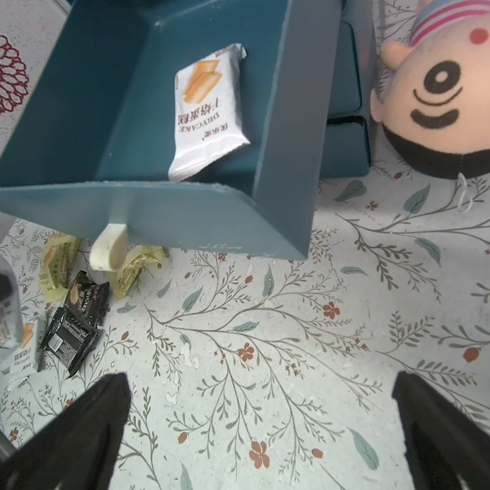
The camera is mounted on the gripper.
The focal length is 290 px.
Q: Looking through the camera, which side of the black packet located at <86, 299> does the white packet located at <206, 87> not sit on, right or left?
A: Left
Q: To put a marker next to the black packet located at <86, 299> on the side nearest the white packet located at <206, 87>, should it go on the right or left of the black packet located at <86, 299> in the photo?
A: Right
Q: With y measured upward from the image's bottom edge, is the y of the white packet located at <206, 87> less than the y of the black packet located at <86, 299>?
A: No
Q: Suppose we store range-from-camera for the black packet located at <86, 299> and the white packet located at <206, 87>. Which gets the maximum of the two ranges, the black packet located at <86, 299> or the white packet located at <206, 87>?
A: The black packet
